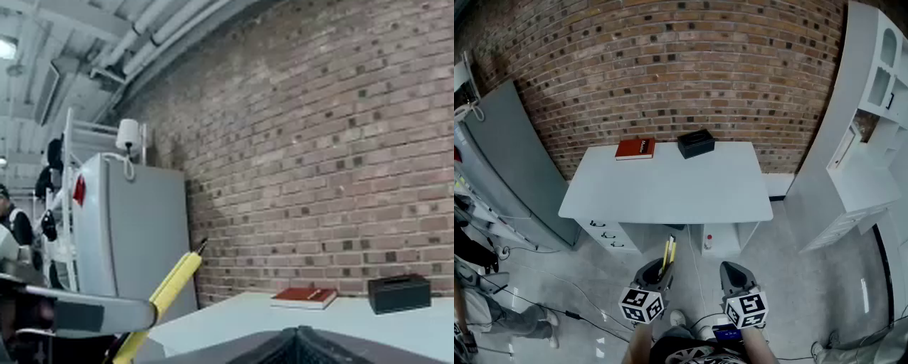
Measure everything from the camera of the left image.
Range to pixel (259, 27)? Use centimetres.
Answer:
136 centimeters
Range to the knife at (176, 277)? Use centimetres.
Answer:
22 centimeters
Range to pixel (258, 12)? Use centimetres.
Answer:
140 centimeters
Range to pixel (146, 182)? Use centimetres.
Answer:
137 centimeters
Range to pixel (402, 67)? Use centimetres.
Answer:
77 centimeters
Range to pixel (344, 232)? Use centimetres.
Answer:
89 centimeters
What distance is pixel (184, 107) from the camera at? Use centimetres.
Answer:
178 centimeters
